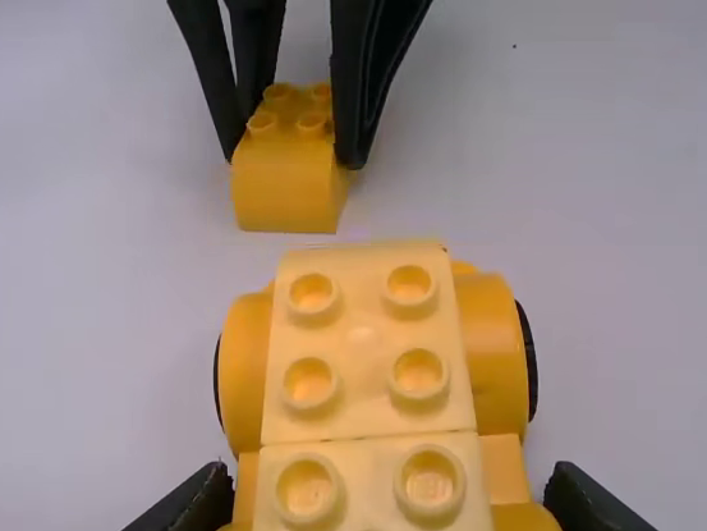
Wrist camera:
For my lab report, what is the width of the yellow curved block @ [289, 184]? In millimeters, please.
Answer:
Just about 31 mm.
